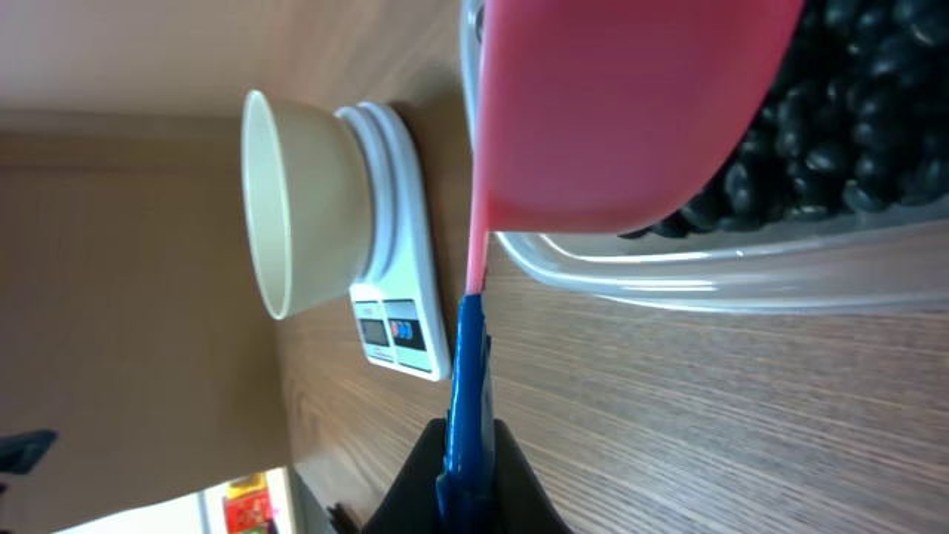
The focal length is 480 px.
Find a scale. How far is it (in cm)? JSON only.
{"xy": [393, 294], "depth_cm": 36.9}
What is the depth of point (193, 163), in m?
1.000
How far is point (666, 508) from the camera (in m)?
0.201
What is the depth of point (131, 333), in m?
0.924
